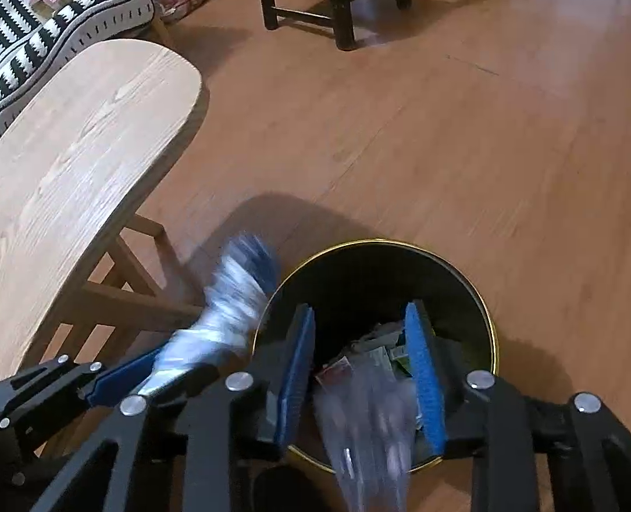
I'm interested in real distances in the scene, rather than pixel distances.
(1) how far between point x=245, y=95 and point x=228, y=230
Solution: about 46.0 centimeters
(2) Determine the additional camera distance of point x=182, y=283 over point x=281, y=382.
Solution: about 65.6 centimeters
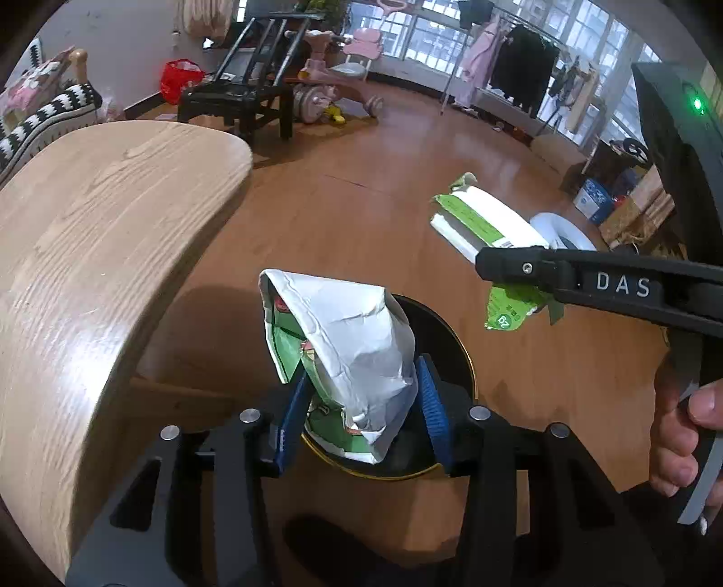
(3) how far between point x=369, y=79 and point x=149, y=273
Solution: about 325.9 centimeters
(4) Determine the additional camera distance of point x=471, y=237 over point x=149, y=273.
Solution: about 5.4 centimeters
